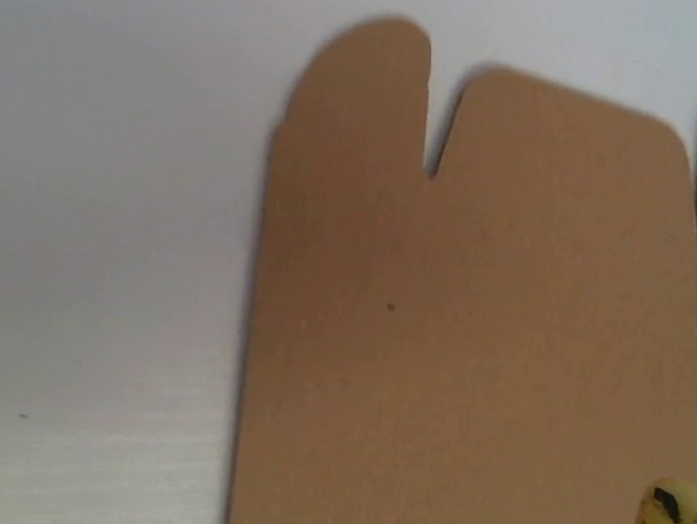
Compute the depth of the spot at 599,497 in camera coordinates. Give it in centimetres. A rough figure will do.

19 centimetres

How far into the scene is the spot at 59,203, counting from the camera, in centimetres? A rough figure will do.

11 centimetres

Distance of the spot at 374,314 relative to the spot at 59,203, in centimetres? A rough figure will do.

7 centimetres

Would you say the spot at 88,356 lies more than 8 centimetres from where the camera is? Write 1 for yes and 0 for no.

1

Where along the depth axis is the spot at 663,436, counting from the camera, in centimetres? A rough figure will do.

20 centimetres

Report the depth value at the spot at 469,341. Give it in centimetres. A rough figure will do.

16 centimetres

